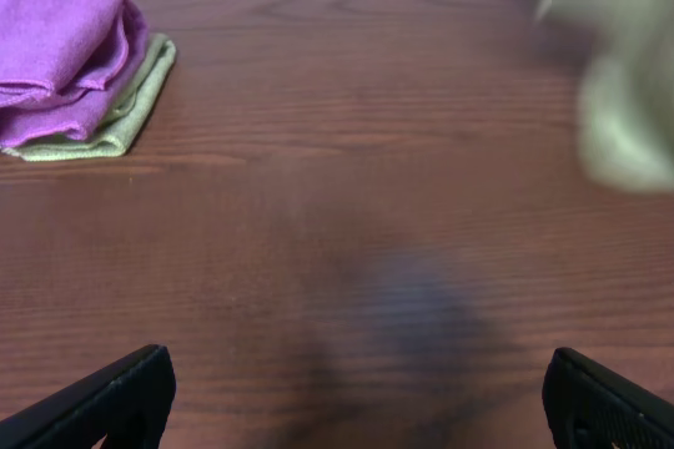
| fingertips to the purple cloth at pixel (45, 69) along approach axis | 20.4 cm |
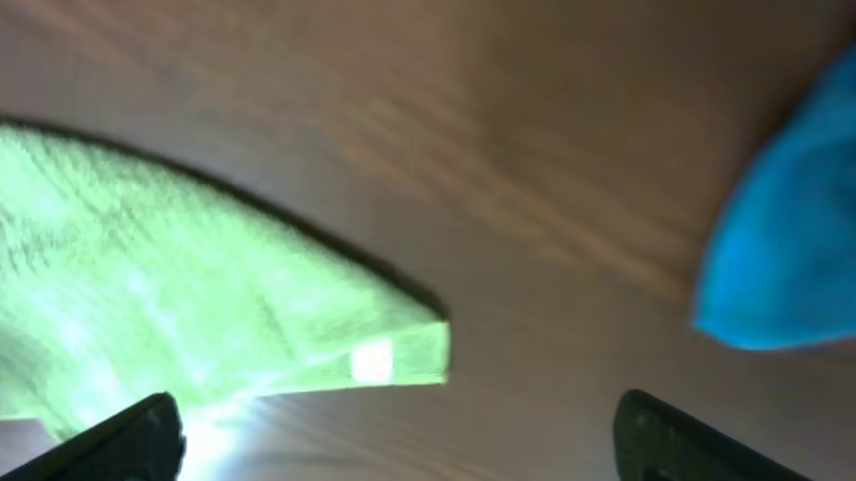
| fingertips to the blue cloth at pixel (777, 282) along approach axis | 19.2 cm |
